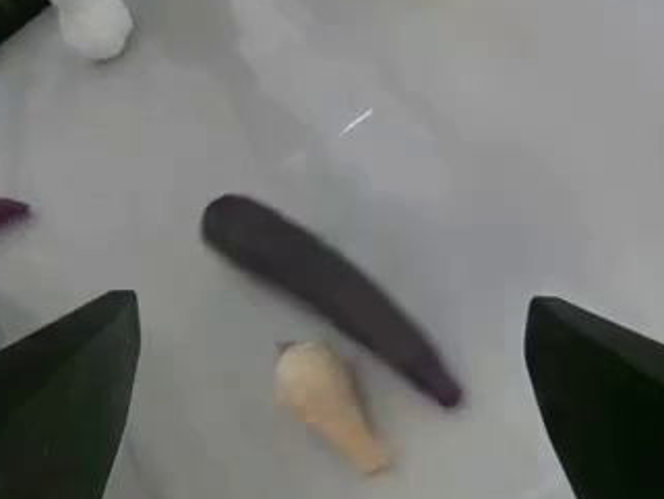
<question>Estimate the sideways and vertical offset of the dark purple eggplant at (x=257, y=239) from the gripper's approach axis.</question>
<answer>It's 2.0 cm to the left and 8.1 cm down in the gripper's frame.</answer>
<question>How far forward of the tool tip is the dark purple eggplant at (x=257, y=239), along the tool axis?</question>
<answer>21.9 cm along the approach axis.</answer>
